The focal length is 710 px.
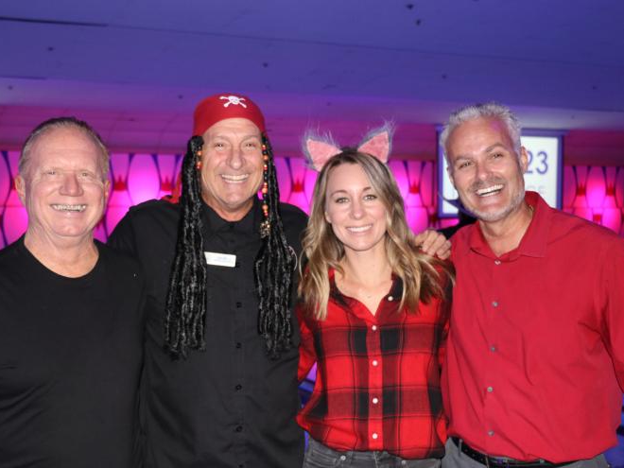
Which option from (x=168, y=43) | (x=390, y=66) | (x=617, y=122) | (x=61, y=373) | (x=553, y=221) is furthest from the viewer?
(x=617, y=122)

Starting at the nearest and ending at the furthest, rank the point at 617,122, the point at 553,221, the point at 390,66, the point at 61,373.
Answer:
the point at 61,373
the point at 553,221
the point at 390,66
the point at 617,122

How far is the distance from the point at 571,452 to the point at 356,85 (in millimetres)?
6358

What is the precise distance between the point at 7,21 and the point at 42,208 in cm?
418

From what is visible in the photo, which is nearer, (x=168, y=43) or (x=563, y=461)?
(x=563, y=461)

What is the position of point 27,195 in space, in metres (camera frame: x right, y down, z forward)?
(-0.73, -0.10, 1.80)

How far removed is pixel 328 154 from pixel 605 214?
14332mm

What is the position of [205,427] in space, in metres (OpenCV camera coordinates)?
(-0.31, 0.56, 2.06)

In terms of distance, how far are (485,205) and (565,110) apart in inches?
353

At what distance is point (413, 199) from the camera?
13950mm

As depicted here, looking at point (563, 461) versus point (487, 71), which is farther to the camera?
point (487, 71)

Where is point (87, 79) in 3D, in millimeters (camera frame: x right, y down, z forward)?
(-2288, -1571, 7211)

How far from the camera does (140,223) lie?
2.28m

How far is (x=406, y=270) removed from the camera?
85.7 inches

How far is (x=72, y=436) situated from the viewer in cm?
171

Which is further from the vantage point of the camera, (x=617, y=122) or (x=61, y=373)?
(x=617, y=122)

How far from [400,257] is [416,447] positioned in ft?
1.87

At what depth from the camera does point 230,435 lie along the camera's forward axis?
2.06 metres

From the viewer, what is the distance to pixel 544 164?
1272 centimetres

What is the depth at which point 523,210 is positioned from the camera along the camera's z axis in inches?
84.4

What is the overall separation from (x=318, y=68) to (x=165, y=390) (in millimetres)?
5405

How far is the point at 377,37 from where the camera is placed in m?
6.06

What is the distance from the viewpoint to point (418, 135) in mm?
12767
